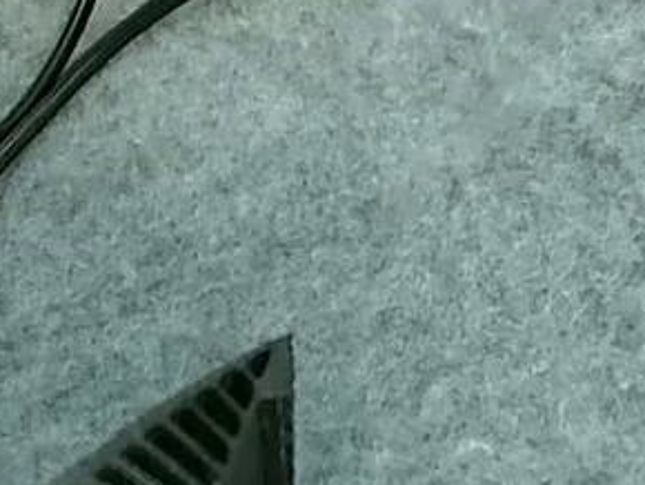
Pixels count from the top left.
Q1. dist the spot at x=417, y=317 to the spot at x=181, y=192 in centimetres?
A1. Around 6.3cm.

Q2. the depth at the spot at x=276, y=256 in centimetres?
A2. Looks like 22.8cm.

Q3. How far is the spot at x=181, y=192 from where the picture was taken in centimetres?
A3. Looks like 23.7cm.

